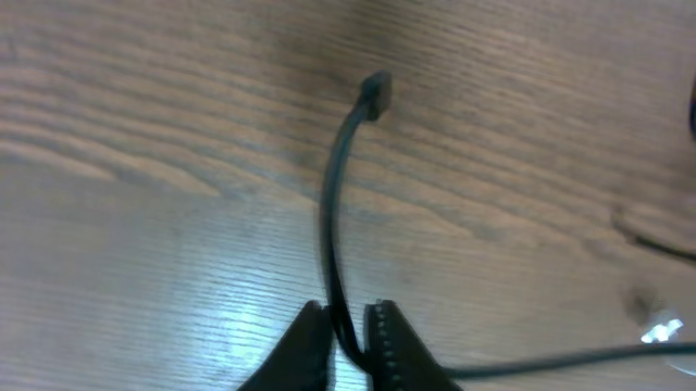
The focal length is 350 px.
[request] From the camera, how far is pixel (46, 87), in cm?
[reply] Approximately 19.9 cm
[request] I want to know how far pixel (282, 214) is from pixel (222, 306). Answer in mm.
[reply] Approximately 68 mm
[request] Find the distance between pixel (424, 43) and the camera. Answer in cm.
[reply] Approximately 22.3 cm
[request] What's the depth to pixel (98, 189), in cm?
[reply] Approximately 20.5 cm
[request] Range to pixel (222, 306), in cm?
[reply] Approximately 21.7 cm
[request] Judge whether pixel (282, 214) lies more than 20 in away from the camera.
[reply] No
